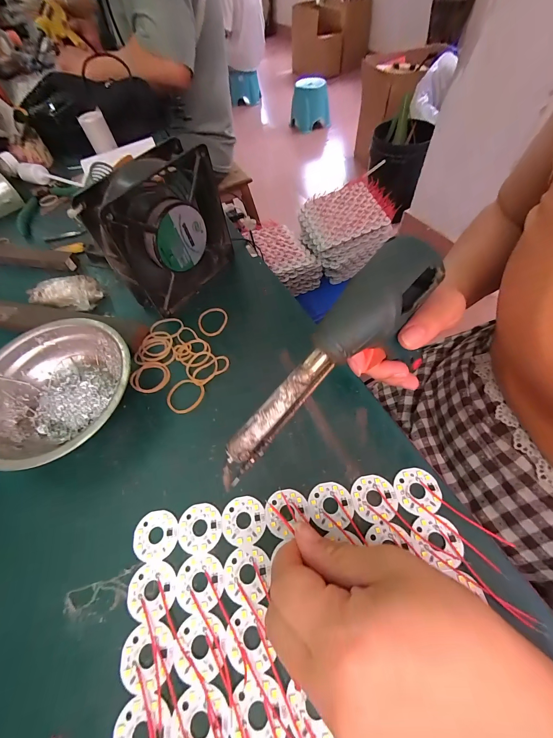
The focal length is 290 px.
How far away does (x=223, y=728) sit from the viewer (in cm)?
15.1

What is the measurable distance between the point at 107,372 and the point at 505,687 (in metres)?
0.32

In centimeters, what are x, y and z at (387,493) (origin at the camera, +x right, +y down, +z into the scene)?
(7.8, 8.8, 20.4)

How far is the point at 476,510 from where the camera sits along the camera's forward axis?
0.27 meters

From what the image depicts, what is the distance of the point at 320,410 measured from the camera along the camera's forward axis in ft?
0.80

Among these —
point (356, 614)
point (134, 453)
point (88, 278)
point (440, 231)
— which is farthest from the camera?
point (440, 231)

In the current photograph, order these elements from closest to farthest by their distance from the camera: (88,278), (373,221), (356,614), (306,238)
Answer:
(356,614) → (88,278) → (373,221) → (306,238)

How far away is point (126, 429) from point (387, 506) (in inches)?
8.46

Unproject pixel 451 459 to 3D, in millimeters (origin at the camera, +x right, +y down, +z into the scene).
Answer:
(177, 91, 293)

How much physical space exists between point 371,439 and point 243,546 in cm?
12.1

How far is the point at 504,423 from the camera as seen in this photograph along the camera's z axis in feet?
0.86

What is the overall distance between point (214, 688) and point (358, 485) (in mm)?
140

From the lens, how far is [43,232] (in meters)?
0.42

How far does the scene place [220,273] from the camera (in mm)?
344

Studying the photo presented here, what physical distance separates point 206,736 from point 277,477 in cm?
13.3

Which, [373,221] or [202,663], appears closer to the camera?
[202,663]

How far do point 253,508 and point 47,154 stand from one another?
0.73 metres

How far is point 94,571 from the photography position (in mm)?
195

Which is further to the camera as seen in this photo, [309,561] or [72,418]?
[72,418]

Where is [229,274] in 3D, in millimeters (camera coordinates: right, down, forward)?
(-55, -112, 343)

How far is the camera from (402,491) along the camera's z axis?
0.20 meters

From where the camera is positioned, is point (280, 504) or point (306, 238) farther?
point (306, 238)

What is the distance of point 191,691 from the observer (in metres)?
0.16
